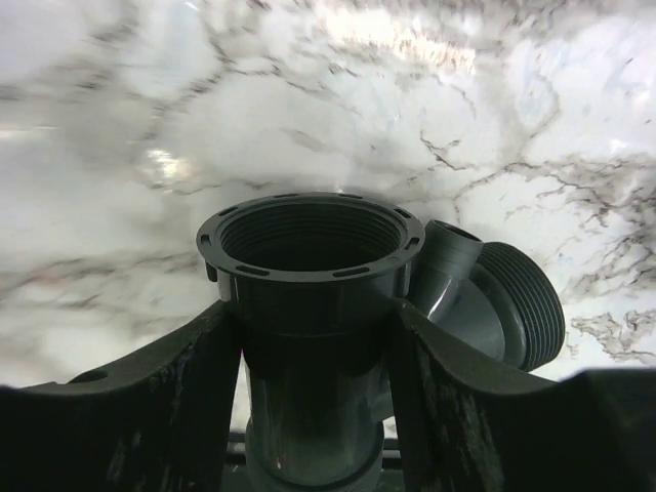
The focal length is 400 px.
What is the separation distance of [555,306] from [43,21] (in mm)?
228

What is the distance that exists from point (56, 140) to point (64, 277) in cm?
6.4

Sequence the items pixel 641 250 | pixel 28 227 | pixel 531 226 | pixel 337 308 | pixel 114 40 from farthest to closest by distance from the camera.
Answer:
1. pixel 641 250
2. pixel 531 226
3. pixel 28 227
4. pixel 114 40
5. pixel 337 308

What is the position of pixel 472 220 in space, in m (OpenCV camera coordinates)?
(0.075, -0.014, 0.212)

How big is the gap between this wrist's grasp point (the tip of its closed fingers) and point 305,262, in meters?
0.03

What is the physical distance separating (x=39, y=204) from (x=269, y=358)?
126mm

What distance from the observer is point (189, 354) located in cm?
9.0

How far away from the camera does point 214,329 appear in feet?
0.36

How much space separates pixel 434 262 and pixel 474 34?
0.10m

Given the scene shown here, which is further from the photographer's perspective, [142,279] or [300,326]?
[142,279]

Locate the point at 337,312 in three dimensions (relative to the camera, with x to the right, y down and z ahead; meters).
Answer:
(0.002, 0.018, 0.112)

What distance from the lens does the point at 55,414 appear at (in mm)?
47

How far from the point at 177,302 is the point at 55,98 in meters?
0.10

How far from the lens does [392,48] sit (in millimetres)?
168

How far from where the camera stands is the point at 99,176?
0.17 metres

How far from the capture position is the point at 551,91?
0.618ft

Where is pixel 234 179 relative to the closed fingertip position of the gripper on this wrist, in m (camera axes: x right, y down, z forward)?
(-0.037, -0.050, 0.031)

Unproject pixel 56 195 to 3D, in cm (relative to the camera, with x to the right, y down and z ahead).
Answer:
(-11.6, -2.2, 16.9)

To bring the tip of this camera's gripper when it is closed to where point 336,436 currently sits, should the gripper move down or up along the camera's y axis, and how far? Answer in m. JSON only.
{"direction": "down", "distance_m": 0.043}

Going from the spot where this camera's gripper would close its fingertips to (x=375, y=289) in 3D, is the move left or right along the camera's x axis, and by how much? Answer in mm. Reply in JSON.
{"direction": "right", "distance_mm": 19}

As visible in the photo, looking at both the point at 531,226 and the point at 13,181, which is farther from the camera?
the point at 531,226

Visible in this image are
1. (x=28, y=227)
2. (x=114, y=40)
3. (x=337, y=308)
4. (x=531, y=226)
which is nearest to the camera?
(x=337, y=308)

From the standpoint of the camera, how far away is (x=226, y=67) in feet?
0.52

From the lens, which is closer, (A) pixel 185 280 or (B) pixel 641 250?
(A) pixel 185 280

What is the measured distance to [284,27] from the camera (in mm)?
157

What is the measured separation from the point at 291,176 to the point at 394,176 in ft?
0.16

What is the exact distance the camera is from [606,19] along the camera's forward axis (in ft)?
0.58
